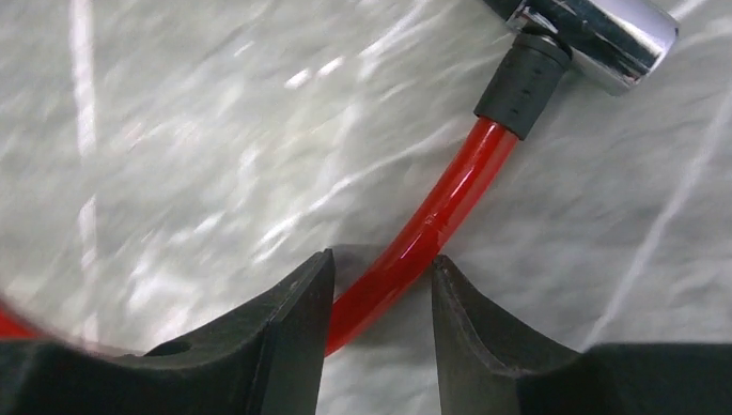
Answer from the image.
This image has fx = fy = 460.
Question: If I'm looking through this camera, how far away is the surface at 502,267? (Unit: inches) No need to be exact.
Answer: 6 inches.

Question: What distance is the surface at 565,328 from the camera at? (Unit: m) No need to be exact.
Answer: 0.15 metres.

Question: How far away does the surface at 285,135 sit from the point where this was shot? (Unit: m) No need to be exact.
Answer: 0.15 metres.

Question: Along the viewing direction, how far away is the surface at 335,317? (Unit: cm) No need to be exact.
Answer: 15 centimetres.

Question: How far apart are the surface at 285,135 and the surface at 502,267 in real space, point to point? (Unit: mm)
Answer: 82 millimetres.

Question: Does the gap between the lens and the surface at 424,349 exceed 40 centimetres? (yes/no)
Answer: No.

